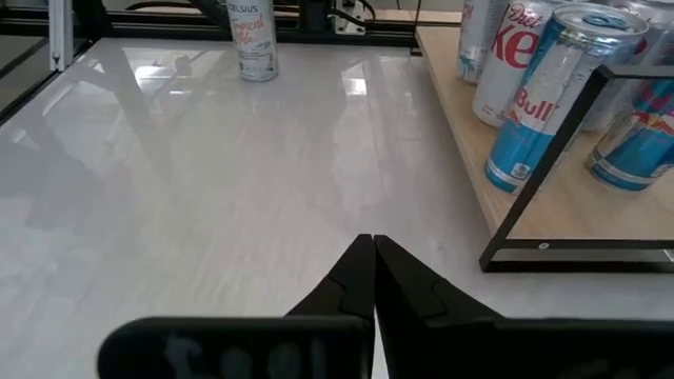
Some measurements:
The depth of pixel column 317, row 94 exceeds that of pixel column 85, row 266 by 192 millimetres.
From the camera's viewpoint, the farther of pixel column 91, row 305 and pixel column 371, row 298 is pixel column 91, row 305.
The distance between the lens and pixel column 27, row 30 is 556 millimetres.
